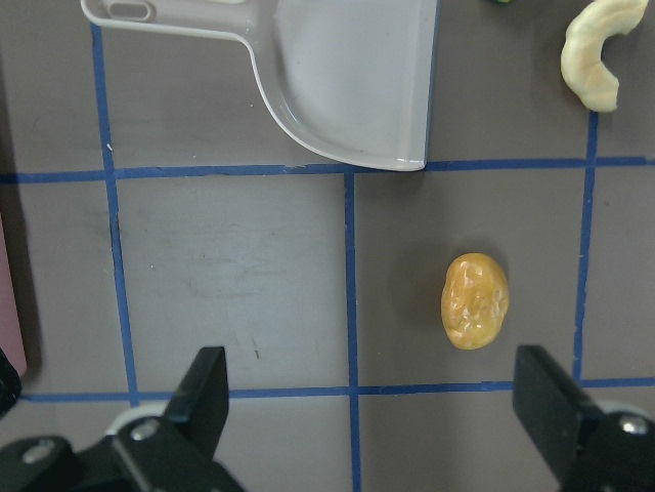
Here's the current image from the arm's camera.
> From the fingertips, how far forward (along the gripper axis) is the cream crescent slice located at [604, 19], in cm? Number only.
31.1
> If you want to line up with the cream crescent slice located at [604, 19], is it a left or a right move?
right
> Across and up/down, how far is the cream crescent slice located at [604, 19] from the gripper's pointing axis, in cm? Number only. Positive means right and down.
21.9, -17.8
